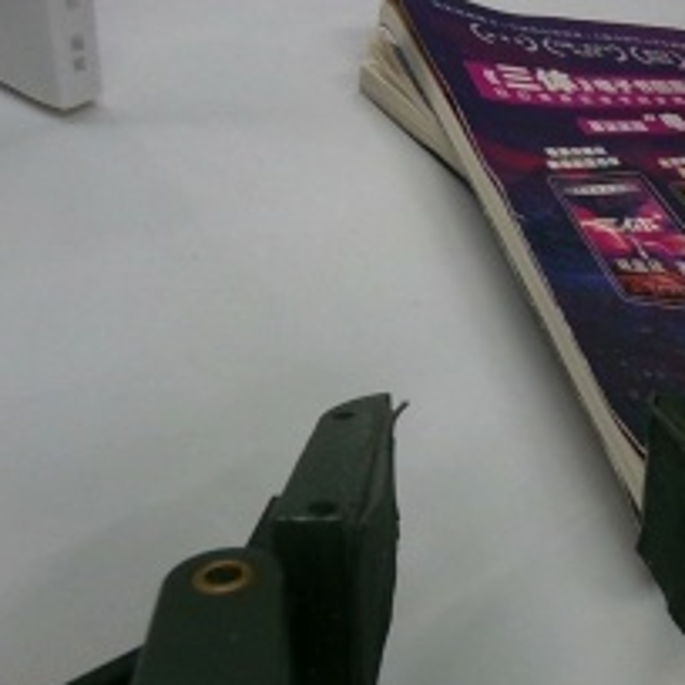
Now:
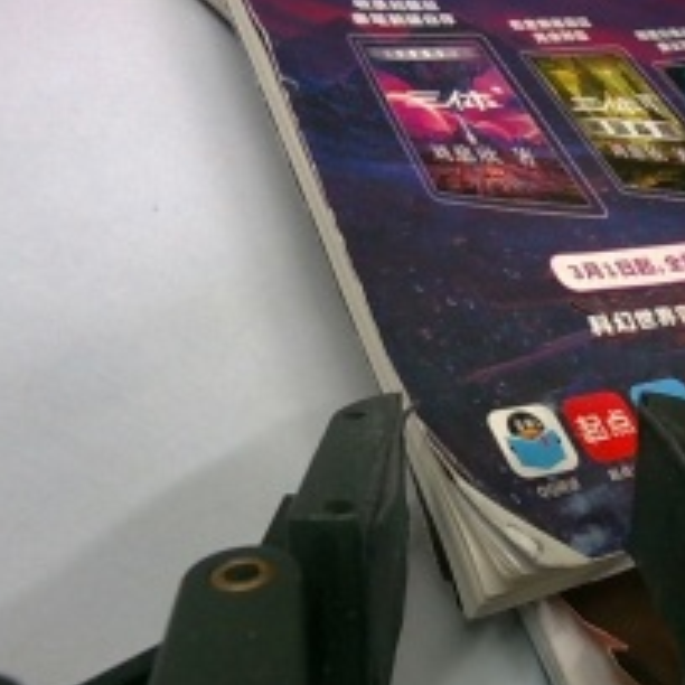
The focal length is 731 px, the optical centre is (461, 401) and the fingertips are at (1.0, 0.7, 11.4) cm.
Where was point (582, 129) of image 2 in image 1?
out of view
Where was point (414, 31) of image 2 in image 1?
[592, 172]
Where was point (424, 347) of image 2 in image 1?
[634, 404]
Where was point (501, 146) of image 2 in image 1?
[666, 259]
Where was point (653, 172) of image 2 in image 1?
out of view
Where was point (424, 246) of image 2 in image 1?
[623, 334]
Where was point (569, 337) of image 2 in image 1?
out of view
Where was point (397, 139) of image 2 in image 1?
[592, 256]
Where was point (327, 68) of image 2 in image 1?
[539, 204]
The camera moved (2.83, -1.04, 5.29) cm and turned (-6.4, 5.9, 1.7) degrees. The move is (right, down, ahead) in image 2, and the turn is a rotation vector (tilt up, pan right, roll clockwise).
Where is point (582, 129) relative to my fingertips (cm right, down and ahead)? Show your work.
Same point in image 1: out of view, so can't triangulate
Estimated depth ≈ 17.7 cm
Right of the camera = (x − centre x) × depth / focal length = (582 − 461) × 17.7 / 731 = 2.9 cm
Down from the camera = (y − centre y) × depth / focal length = (129 − 401) × 17.7 / 731 = -6.6 cm
From the fingertips = (right, down, depth) − fingertips = (2.9, -6.6, 17.7) − (1.0, 0.7, 11.4) = (1.9, -7.3, 6.3) cm
Between the fingers? no
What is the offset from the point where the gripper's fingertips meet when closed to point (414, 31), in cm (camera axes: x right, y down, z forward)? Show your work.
Same point in image 1: (592, 172)
Lens distortion: small
Without the rotation = (592, 172) rotated by (6.4, -5.9, -1.7) degrees = (511, 79)
Disparity in x = 511 − 414 = 97 px
Pixels from centre = 511 − 461 = 50 px
Depth = (focal length × move right − pixels from centre × move ahead) / disparity = (731 × 2.83 − 50 × 5.29) / 97 = (2068.73 − 264.5) / 97 = 1804.23 / 97 = 18.6 cm
Right of the camera = (x − centre x) × depth / focal length = (414 − 461) × 18.6 / 731 = -1.2 cm
Down from the camera = (y − centre y) × depth / focal length = (31 − 401) × 18.6 / 731 = -9.4 cm
From the fingertips = (right, down, depth) − fingertips = (-1.2, -9.4, 18.6) − (1.0, 0.7, 11.4) = (-2.2, -10.1, 7.2) cm
Between the fingers? no
